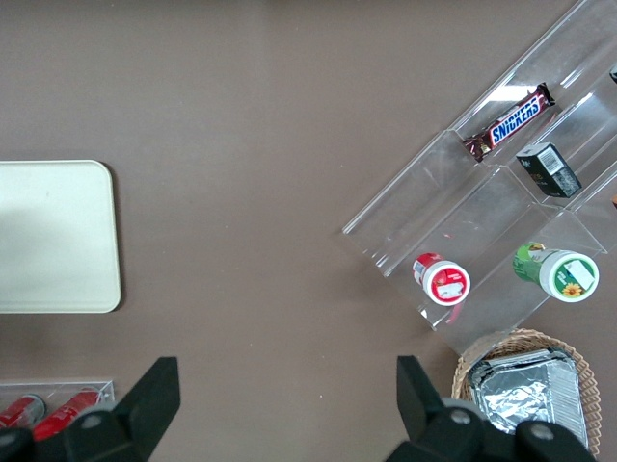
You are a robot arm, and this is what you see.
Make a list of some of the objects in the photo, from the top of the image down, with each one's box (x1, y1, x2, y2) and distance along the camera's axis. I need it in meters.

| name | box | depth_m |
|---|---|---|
| chocolate bar | [464, 83, 554, 162] | 0.526 |
| black box | [516, 142, 582, 198] | 0.467 |
| red and white container | [413, 253, 470, 306] | 0.421 |

